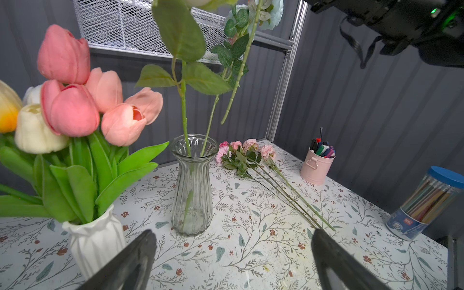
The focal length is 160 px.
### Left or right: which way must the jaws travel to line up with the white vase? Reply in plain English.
To grasp the white vase, the jaws have to slide left.

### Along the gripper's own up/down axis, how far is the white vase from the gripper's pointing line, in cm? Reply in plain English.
In the eye-in-hand camera, the up/down gap between the gripper's aim and the white vase is 11 cm down.

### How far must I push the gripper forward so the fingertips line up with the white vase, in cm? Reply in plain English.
Ignoring sideways offset, the white vase is ahead of the fingertips along the tool axis by 7 cm.

